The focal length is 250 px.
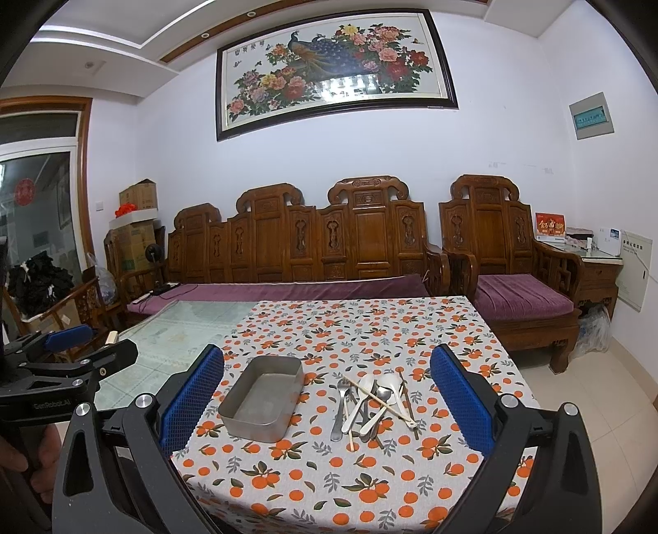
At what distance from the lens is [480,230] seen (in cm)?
139.0

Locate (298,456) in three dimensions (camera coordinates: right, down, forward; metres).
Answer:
(-0.048, 0.295, 0.337)

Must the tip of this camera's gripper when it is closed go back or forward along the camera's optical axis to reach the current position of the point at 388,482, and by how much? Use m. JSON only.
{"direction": "forward", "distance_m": 0.143}

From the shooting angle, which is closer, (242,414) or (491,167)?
(242,414)

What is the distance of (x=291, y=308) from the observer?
0.955 metres

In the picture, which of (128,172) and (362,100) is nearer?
(362,100)

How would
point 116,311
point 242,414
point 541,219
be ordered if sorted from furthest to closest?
point 116,311 > point 541,219 > point 242,414

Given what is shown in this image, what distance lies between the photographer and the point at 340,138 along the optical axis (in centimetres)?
151.4

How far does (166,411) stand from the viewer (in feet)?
0.219

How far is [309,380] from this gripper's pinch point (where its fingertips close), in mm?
459

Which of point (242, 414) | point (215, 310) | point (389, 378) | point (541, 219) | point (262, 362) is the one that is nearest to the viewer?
point (242, 414)

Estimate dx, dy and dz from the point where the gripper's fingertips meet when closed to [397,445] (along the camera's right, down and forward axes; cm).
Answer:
(11.3, 24.1, 21.0)

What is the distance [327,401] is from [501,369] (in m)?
0.406

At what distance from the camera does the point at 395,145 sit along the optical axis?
1448 millimetres

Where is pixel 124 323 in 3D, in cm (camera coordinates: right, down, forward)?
(-169.6, 39.0, 158.6)

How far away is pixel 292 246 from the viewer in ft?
5.541

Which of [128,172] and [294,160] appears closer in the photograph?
[294,160]

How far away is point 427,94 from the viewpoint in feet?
4.176

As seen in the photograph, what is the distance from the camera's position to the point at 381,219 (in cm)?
154.5

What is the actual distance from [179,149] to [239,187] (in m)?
0.810

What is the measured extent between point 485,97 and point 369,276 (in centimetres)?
157.7

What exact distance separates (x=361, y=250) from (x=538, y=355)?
1.290m

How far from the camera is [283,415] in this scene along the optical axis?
39.6 cm

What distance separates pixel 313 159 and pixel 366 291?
958mm

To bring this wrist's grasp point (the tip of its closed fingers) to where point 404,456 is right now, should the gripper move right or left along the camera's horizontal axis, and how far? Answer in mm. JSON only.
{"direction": "right", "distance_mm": 121}

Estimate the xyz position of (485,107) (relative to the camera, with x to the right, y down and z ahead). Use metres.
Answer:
(1.100, -1.181, 1.201)

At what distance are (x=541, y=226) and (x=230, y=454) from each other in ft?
6.509
